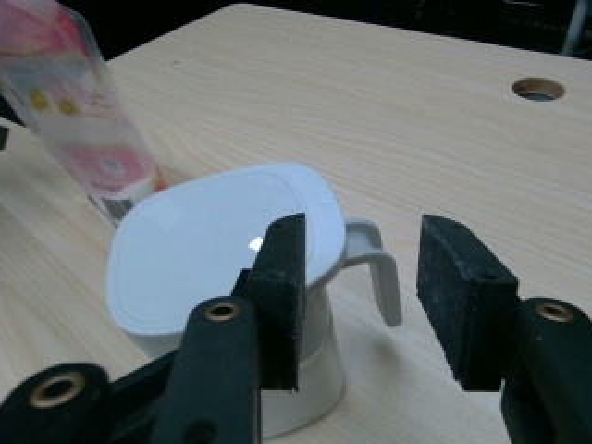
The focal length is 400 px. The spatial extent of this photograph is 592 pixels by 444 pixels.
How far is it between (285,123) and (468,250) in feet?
1.155

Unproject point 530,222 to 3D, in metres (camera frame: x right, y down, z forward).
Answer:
(0.166, 0.001, 0.272)

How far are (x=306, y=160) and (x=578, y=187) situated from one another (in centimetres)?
22.1

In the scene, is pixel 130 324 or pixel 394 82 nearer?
pixel 130 324

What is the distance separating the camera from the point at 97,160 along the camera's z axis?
258 millimetres

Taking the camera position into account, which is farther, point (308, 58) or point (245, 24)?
point (245, 24)

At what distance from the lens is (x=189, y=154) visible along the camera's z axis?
0.401 m

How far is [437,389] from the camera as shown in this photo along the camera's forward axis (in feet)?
0.680

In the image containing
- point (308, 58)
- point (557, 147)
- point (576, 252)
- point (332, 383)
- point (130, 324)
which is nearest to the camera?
point (130, 324)

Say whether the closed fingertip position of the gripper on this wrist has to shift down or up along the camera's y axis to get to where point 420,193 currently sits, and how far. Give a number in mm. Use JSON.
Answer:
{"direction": "up", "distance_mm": 29}

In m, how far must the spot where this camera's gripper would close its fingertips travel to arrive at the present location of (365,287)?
0.155

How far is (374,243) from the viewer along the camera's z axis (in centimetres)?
17.2

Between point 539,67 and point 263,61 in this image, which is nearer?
point 539,67

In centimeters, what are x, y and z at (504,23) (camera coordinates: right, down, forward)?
(96.8, -92.6, 178.4)

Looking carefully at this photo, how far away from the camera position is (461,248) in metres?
0.082

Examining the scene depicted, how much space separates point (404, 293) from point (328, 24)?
0.474m

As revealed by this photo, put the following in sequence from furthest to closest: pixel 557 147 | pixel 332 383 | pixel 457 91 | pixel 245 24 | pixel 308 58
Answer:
pixel 245 24 → pixel 308 58 → pixel 457 91 → pixel 557 147 → pixel 332 383

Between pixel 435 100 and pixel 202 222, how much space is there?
0.323m

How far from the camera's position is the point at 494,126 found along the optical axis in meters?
0.355

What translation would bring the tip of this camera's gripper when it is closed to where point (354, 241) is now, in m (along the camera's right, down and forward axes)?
(0.006, 0.002, 0.052)

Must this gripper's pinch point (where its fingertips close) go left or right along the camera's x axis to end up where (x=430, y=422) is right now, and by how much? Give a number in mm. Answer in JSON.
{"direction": "right", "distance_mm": 50}

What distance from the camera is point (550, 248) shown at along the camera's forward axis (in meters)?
0.254

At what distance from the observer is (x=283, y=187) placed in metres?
0.167

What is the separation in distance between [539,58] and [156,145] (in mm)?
429

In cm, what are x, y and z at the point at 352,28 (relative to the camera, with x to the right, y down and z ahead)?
(8.1, -27.4, 56.3)

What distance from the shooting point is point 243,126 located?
42.2cm

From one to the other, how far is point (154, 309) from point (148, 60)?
0.546 meters
